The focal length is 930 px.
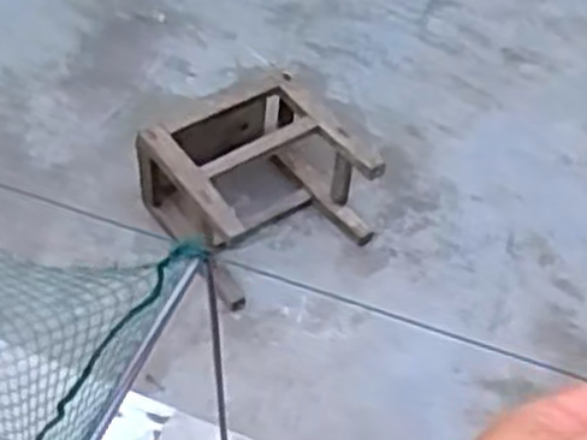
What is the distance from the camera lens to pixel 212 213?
1.42 meters

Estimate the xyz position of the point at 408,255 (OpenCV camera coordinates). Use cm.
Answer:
(19.6, 6.2, 160.1)

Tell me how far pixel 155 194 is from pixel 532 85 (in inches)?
30.26

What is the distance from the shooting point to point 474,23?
201.6 centimetres

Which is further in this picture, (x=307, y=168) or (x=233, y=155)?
(x=307, y=168)

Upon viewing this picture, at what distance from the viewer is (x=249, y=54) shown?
1928 mm

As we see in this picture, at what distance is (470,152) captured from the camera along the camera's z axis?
176.9cm

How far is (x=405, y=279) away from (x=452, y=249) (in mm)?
108

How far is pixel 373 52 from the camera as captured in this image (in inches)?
76.51

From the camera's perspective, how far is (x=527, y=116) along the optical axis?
181.0cm

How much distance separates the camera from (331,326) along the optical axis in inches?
59.27

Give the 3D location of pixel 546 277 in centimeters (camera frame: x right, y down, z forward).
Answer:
(42.4, 9.7, 157.8)

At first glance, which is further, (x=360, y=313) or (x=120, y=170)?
(x=120, y=170)

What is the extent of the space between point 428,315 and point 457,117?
466mm

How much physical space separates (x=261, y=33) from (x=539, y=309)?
2.761ft

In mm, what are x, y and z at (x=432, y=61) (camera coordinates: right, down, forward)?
(279, -317, 1917)

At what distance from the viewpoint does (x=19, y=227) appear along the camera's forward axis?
1661 mm

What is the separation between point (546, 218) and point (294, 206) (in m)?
0.46

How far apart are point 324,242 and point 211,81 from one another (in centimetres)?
47.7

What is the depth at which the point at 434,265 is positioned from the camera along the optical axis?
1593mm
